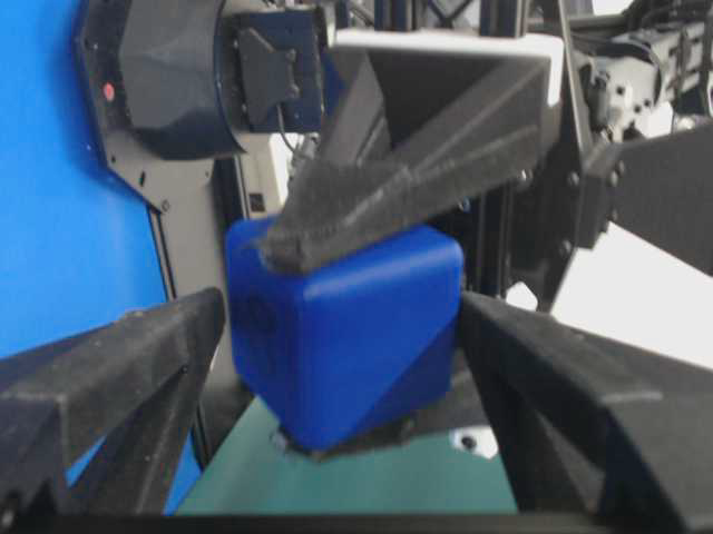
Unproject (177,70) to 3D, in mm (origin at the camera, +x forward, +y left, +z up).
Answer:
(538, 129, 152)

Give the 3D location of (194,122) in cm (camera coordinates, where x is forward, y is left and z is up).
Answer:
(55.5, 12.0, 11.7)

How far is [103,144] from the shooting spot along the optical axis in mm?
523

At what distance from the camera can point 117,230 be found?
0.571 meters

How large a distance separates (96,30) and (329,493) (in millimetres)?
462

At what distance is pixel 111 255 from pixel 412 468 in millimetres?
370

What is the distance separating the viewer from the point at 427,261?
0.455ft

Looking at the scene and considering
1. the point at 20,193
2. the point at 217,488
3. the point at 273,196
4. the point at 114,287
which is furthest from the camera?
the point at 273,196

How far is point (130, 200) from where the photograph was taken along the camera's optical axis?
58.8cm

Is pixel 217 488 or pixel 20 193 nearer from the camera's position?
pixel 20 193

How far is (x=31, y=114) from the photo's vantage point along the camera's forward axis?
0.473 metres

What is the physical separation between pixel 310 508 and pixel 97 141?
1.270ft

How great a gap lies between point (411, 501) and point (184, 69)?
0.440 m

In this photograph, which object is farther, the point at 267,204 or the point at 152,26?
the point at 267,204

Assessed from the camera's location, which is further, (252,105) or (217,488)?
(217,488)

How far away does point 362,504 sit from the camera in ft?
2.264

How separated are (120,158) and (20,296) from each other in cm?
13.4

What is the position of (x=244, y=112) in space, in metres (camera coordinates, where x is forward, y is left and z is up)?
(0.575, 0.085, 0.129)

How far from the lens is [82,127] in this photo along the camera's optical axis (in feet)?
1.726

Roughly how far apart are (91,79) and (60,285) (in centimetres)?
14.6

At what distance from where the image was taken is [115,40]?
53.0cm

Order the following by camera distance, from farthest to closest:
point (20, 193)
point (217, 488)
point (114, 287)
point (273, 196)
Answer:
1. point (273, 196)
2. point (217, 488)
3. point (114, 287)
4. point (20, 193)

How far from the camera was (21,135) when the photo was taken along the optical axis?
1.524 feet
